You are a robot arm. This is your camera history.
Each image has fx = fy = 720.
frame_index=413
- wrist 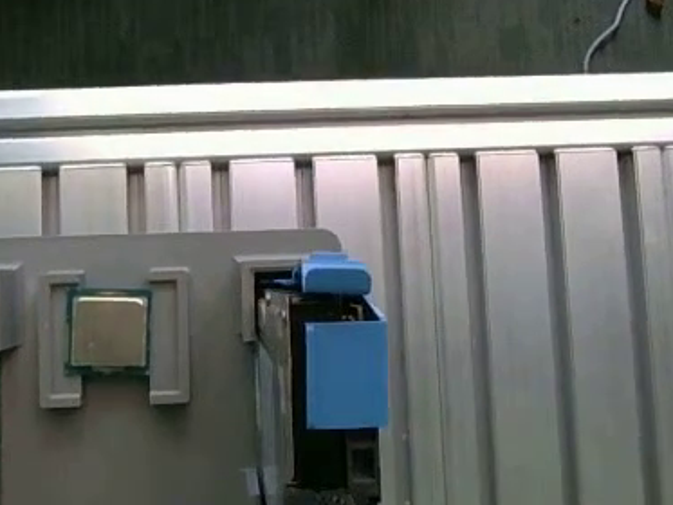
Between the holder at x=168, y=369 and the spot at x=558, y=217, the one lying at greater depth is the spot at x=558, y=217.
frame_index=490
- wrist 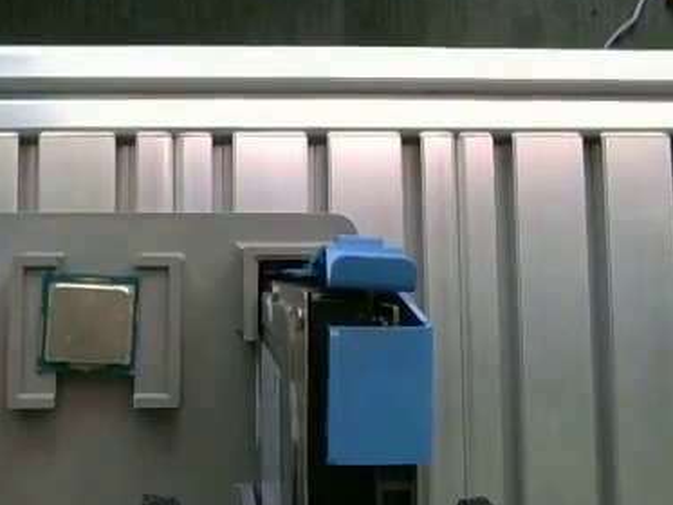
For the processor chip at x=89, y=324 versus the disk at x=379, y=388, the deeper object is the processor chip.
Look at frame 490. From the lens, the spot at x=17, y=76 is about 0.277 m away.
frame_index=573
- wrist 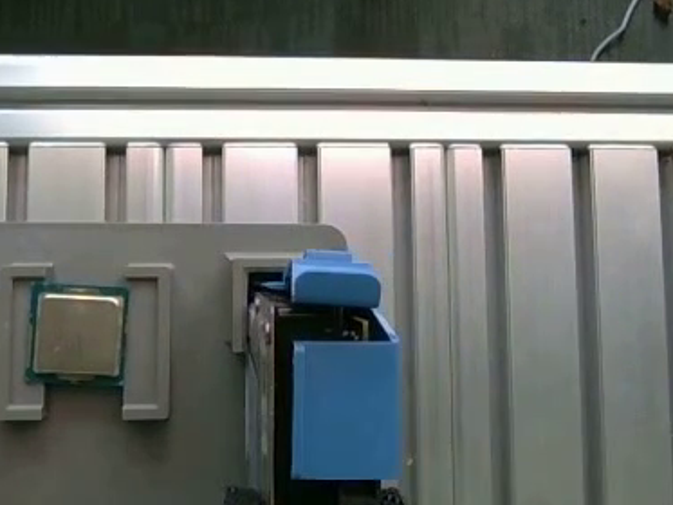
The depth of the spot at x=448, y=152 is 0.308 m.
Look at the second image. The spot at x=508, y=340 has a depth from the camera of 0.309 m.
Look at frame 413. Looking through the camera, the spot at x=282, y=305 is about 0.192 m away.
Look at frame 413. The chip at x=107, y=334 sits 0.301 m from the camera.
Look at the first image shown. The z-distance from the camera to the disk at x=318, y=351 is 0.175 m.
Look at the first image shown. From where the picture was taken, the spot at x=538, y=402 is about 0.349 m away.
